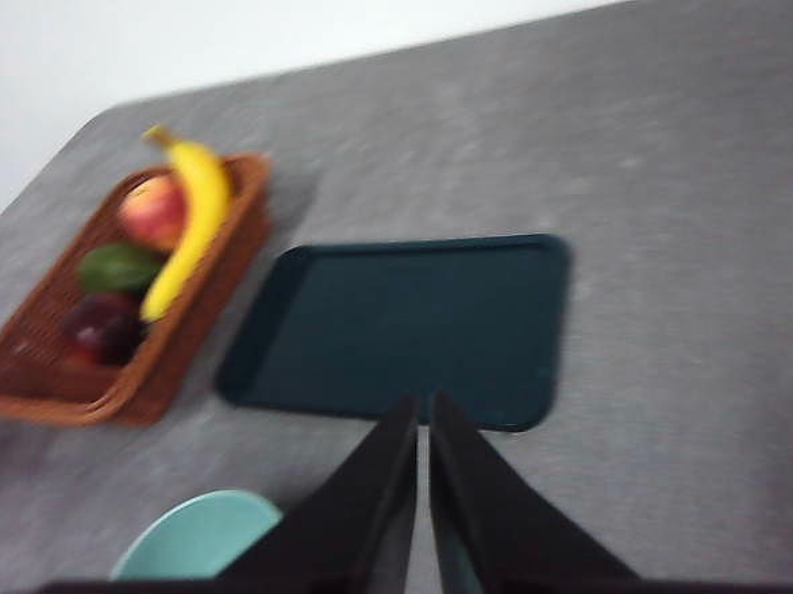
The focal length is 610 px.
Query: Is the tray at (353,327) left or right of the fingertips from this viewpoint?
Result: Left.
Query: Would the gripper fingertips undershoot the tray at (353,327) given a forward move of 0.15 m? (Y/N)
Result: Y.
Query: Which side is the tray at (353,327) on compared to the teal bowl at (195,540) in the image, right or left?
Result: Right.
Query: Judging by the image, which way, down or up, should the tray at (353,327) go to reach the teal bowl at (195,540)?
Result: Down.
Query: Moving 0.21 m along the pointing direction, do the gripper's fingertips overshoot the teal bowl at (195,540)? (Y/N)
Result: Y.
